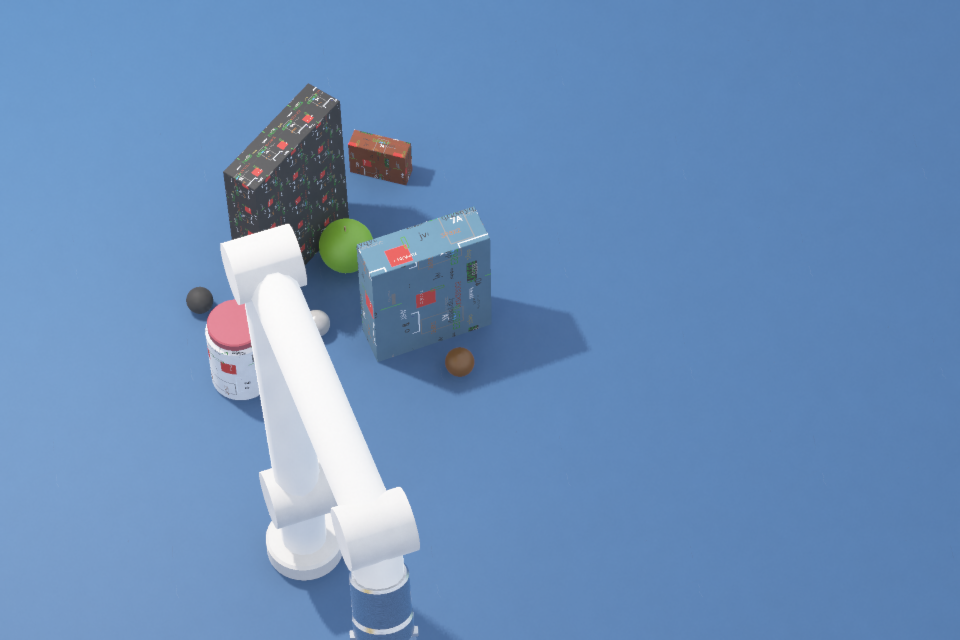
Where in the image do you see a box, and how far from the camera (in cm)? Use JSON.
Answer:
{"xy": [292, 173], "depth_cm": 462.8}

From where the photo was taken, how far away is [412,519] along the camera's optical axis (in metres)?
3.948

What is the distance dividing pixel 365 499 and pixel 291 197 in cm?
81.9

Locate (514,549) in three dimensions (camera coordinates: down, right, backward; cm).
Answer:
(32.0, 4.8, -453.9)

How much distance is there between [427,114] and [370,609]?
1186 mm

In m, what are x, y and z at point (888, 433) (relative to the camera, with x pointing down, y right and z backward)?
(0.162, 0.583, -4.641)

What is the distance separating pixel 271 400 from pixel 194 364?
20.11 inches

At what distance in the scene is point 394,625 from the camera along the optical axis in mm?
4027

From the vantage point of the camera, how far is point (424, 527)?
4.561 m

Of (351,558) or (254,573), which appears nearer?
(351,558)

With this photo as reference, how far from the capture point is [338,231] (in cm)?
476.7

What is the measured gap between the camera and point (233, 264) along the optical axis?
4038mm

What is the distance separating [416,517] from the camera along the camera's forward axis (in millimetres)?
4571

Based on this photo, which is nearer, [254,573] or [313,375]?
[313,375]

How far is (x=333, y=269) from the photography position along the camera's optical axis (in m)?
4.789

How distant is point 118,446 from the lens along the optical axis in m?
4.645

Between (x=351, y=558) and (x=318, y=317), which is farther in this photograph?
(x=318, y=317)

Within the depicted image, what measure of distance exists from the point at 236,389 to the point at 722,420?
0.697 m

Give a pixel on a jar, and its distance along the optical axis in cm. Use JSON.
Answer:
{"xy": [231, 352], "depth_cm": 458.7}
